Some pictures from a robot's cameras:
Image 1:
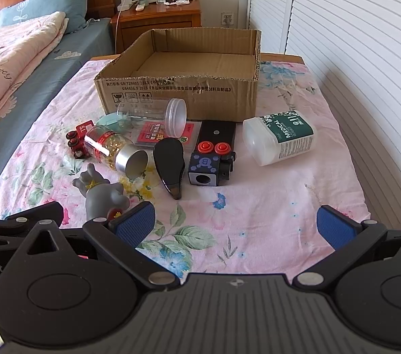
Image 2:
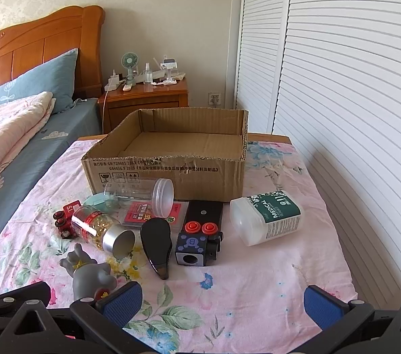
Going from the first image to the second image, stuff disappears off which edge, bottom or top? bottom
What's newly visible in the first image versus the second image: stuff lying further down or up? down
